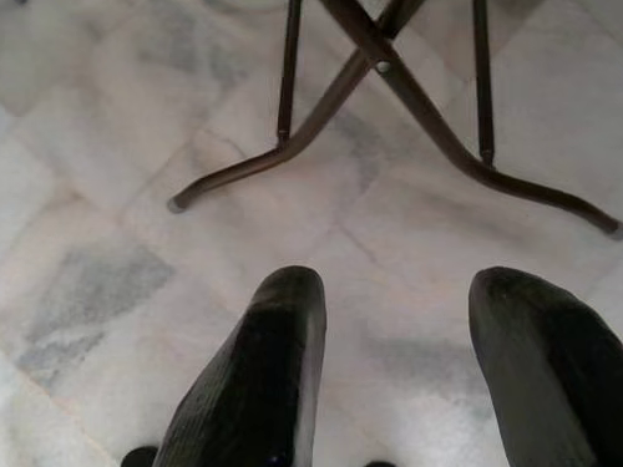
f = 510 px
Can you estimate how far pixel <582, 36> is from pixel <101, 309> in cm? Tell me briefly.
About 87.2 cm apart.

Quick one: depth of pixel <203, 131> in cm? Tell me briefly.
About 82.4 cm.

So how far away from us is pixel <123, 314> in this picture in cm? Tell me briefly.
Roughly 73.4 cm from the viewpoint.

